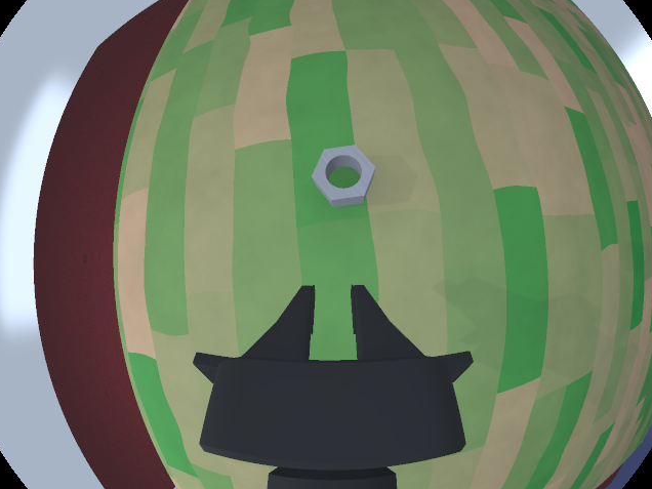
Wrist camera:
1. How far is pixel <500, 271> located from the nut at <338, 161>?
Roughly 15.5 cm.
2. How far does the camera sit from the nut at <338, 161>?
Roughly 16.8 cm.
3. Check whether the distance from the camera to pixel <311, 45> is below 30 cm.
Yep.
4. Pixel <263, 23>: how much farther than pixel <500, 271>?
Roughly 5.3 cm.
5. Estimate depth: pixel <334, 12>.
Roughly 19.8 cm.
6. In this picture, how far from the camera is pixel <376, 27>?
Roughly 18.9 cm.
7. Estimate the real-world distance between pixel <311, 45> and pixel <376, 27>.
Roughly 8.1 cm.
